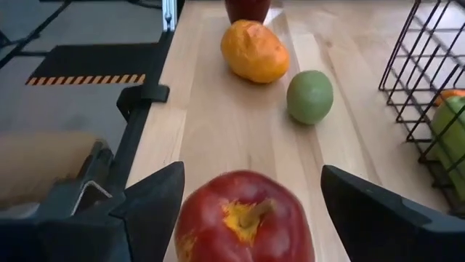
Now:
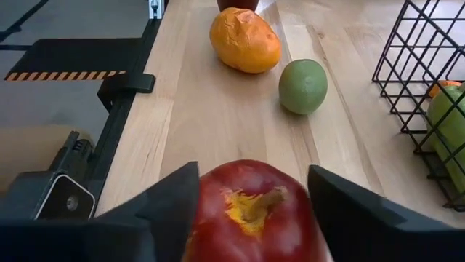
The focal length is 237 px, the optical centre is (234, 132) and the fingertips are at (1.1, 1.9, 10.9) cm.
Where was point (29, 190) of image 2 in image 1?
[63, 196]
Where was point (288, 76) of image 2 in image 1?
[295, 88]
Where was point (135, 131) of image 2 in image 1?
[151, 139]
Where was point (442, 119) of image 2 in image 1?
[445, 130]
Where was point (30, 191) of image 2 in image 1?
[64, 197]
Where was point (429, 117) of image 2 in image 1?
[432, 127]
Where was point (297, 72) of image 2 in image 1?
[304, 83]
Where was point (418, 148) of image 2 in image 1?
[423, 156]
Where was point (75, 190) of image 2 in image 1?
[101, 195]
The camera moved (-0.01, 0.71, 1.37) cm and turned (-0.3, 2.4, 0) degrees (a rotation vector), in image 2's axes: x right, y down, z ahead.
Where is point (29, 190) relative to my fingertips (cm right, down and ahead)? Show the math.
Match in image 1: (63, 196)
Lens distortion: small
Corrected for the turn = (63, 196) rotated by (0.3, -2.4, 0) degrees = (48, 197)
Parallax in x = 48 - 29 = 19 px
Pixels from centre = 48 - 234 = -186 px
Depth = (focal length * move right - pixels from centre * move ahead) / parallax = (237 * (-0.01) - (-186) * 1.37) / 19 = (-2.37 - (-254.82)) / 19 = 252.45 / 19 = 13.3 cm
Right of the camera ~ -11.7 cm
Down from the camera ~ 3.3 cm
Offset = (right, down, depth) - fingertips = (-11.7, 3.3, 13.3) - (1.1, 1.9, 10.9) = (-12.8, 1.4, 2.4) cm
Would closing now pinch that exact spot? no
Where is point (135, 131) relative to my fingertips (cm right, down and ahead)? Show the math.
Match in image 1: (151, 139)
Lens distortion: small
Corrected for the turn = (151, 139) rotated by (0.3, -2.4, 0) degrees = (140, 138)
Parallax in y = 138 - 131 = 7 px, too small to triangulate
Estimated depth ~ 22.9 cm
Right of the camera = (x - centre x) * depth / focal length = (135 - 234) * 22.9 / 237 = -9.6 cm
Down from the camera = (y - centre y) * depth / focal length = (131 - 132) * 22.9 / 237 = -0.1 cm
Offset = (right, down, depth) - fingertips = (-9.6, -0.1, 22.9) - (1.1, 1.9, 10.9) = (-10.7, -2.0, 12.0) cm
Would closing now pinch that exact spot? no
